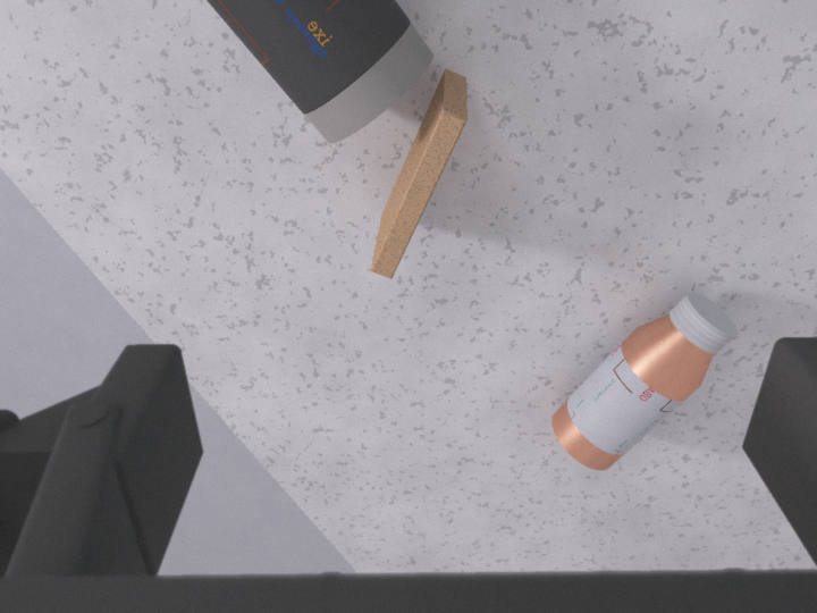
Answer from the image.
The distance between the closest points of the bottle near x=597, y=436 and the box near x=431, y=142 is 13.2 centimetres.
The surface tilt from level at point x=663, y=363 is 40 deg.
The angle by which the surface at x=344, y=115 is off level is 15 deg.
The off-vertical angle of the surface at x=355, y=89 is 83 deg.
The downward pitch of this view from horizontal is 54 deg.
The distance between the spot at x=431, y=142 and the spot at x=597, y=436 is 19.1 centimetres.
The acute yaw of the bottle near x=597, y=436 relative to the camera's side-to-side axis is 62 deg.
